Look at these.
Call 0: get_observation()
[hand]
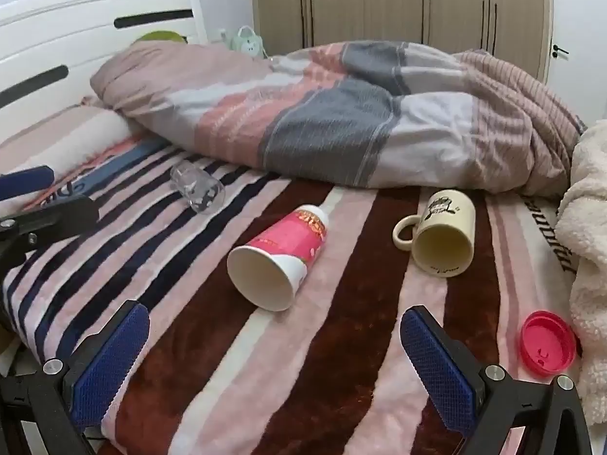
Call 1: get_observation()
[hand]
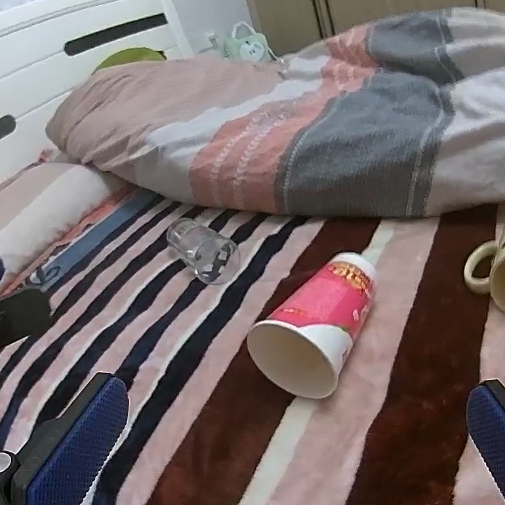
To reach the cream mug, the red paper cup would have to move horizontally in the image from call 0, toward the right.
